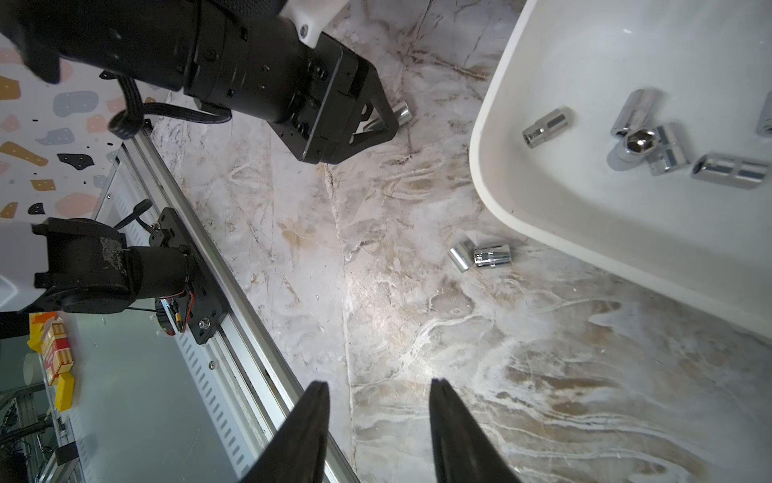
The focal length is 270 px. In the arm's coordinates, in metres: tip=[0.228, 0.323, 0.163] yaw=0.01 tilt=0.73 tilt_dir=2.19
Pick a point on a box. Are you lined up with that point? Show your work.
Box: at (481, 167)
Spot straight below the gripper: (461, 326)
Gap right in the picture: about 0.027 m
Gap up in the picture: about 0.099 m
Picture right, in the arm's axes = (cos(yaw), sin(yaw)) = (cos(0.01), sin(0.01)) = (1.000, 0.010)
Picture up, in the arm's axes = (-sin(yaw), cos(yaw)) = (-0.010, 1.000)
Move = gap right * picture right + gap up * picture up = 0.027 * (1.000, 0.010) + 0.099 * (-0.010, 1.000) = (0.026, 0.099) m
Target = tip + move = (0.228, 0.323) + (0.026, 0.099) = (0.254, 0.422) m
Distance to move = sqrt(0.026^2 + 0.099^2) = 0.102 m
Lined up (within 0.02 m)? 0.102 >= 0.02, so no
